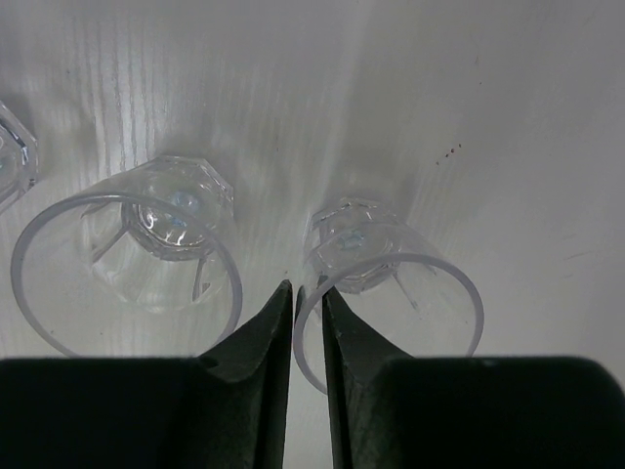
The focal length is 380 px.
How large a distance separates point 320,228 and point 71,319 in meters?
0.14

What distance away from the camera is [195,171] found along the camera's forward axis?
0.531 feet

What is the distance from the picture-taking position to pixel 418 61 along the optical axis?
0.509 feet

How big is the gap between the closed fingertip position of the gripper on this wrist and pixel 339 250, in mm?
31

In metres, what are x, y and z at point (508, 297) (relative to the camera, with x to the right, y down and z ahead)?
(0.112, 0.035, 0.215)

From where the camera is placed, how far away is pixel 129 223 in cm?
17.3

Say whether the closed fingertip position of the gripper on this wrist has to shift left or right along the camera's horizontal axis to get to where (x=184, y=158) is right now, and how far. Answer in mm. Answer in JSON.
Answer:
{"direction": "left", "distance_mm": 52}

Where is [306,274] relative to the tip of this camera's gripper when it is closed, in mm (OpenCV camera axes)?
(0, -2, 36)

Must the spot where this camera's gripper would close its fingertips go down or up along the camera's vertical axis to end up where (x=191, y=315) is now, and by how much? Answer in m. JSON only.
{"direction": "down", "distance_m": 0.021}

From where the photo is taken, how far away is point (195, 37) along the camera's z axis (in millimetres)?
144

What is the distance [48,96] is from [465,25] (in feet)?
0.55

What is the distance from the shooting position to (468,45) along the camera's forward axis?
15.4 centimetres

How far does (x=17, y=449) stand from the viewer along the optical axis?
0.099 feet

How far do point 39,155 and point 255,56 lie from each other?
0.324ft

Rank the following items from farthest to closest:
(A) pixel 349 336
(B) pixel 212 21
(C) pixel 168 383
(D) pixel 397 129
(D) pixel 397 129 → (B) pixel 212 21 → (A) pixel 349 336 → (C) pixel 168 383

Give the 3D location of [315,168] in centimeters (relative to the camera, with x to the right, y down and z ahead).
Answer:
(0.2, -3.0, 17.1)

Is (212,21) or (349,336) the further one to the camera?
(212,21)

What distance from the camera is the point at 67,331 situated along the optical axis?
194mm

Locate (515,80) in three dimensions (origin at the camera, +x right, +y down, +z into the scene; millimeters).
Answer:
(88, -66, 162)

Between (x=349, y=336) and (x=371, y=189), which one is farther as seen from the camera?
(x=371, y=189)

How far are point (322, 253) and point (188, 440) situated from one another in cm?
14.0

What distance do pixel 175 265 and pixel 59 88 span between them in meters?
0.09

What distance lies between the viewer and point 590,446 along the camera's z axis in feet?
0.10

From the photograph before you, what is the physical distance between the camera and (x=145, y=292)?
0.624 feet

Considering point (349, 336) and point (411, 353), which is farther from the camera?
point (411, 353)

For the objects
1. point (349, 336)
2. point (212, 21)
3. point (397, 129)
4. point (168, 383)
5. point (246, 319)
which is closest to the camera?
point (168, 383)

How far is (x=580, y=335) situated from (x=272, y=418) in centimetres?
23.9
